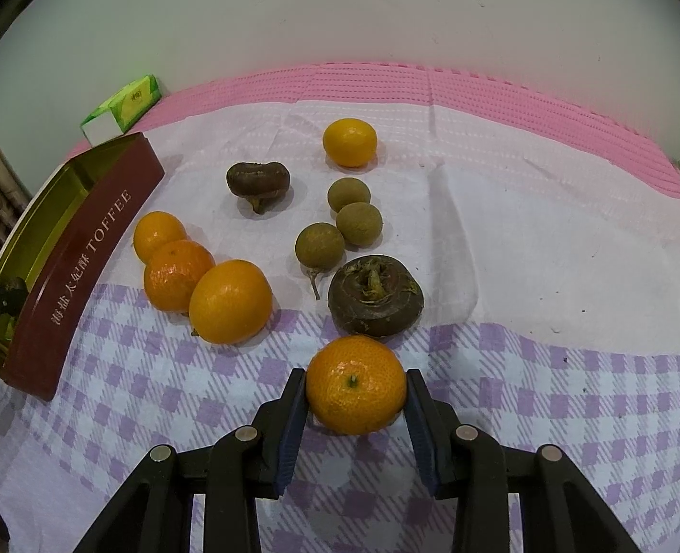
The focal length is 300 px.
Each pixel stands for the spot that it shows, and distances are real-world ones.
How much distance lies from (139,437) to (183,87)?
1.772ft

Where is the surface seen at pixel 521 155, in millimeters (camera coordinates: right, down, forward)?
(160, -113, 213)

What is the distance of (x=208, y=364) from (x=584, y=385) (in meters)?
0.199

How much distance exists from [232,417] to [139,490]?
0.244 feet

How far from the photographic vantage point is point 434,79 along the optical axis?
0.306 metres

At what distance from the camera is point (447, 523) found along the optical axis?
8.4 cm

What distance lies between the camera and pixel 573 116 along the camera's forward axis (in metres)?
0.270

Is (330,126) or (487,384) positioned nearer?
(487,384)

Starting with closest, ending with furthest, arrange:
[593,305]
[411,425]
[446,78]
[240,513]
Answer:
[240,513] < [411,425] < [593,305] < [446,78]

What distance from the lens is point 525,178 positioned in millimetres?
195

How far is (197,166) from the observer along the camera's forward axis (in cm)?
23.1

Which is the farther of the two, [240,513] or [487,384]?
[487,384]

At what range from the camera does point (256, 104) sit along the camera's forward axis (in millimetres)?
294

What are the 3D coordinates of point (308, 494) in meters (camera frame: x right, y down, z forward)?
(-0.014, 0.091, 0.098)

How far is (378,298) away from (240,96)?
1.138 ft

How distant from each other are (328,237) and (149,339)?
118 millimetres

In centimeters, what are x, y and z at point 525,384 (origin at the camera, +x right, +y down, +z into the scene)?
(8.6, 4.9, 11.1)

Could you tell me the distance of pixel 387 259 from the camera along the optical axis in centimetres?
13.6

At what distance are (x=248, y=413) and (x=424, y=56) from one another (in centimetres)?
46.0

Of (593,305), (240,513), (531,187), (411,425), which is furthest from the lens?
(531,187)

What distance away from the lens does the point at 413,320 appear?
4.84 inches

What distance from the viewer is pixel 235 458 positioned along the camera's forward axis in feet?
0.205

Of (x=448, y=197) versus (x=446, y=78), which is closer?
(x=448, y=197)
